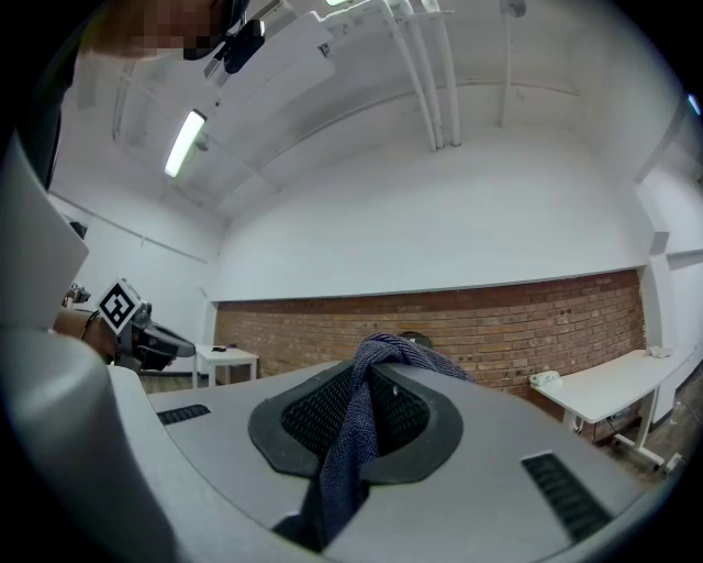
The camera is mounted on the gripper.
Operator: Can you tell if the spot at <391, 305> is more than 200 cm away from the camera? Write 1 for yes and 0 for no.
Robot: 0
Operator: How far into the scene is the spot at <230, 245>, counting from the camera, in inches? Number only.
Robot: 103.8
